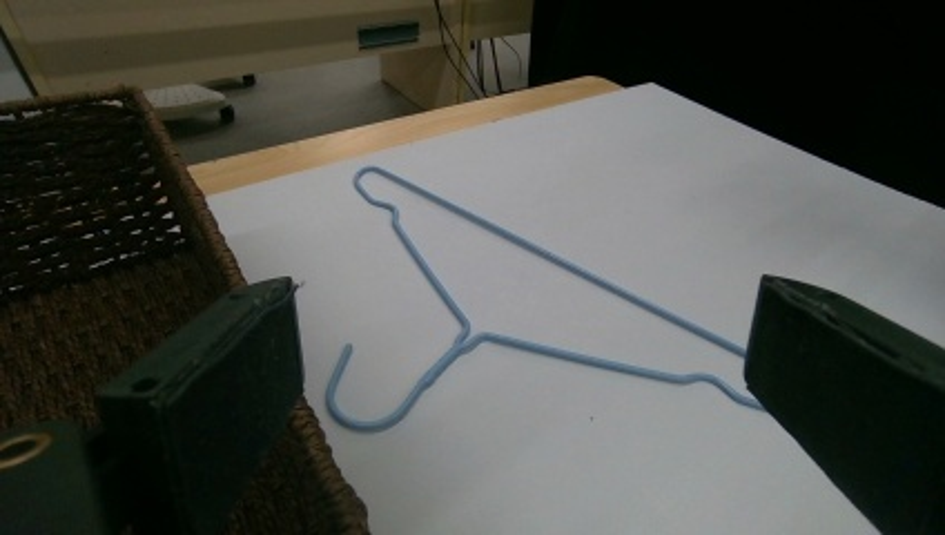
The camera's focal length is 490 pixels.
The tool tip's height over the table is 160 millimeters.
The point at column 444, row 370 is 0 millimeters above the table.
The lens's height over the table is 240 millimeters.
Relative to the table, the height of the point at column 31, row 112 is 114 millimeters.
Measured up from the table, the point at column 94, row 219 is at 45 millimeters.
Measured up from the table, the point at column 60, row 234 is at 41 millimeters.
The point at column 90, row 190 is 65 millimeters above the table.
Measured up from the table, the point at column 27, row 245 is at 40 millimeters.
